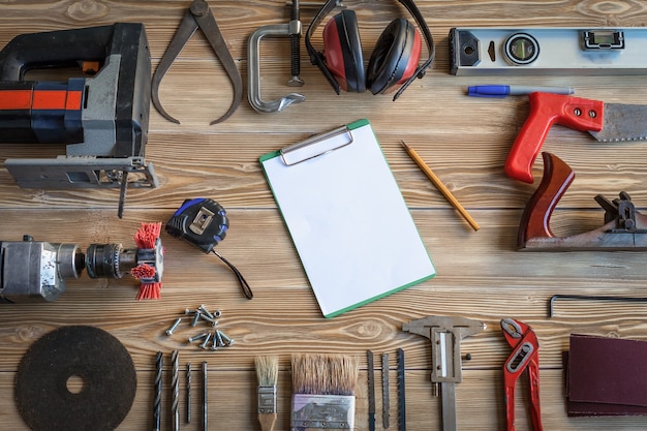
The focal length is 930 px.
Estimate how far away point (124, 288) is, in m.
1.232
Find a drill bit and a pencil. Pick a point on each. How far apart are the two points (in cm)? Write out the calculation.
Drill bit: at (188, 393), depth ≈ 120.7 cm
Pencil: at (439, 185), depth ≈ 126.0 cm
Gap across the image ≈ 43.0 cm
Depth gap = 126.0 - 120.7 = 5.3 cm
Distance = √(gap across the image² + depth gap²) = √(43.0² + 5.3²) = 43.3 cm
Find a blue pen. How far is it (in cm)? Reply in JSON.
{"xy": [514, 90], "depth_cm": 128.1}
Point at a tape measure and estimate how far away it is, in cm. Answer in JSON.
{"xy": [205, 231], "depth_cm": 121.0}
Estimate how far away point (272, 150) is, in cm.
127.3
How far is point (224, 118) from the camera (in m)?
1.280
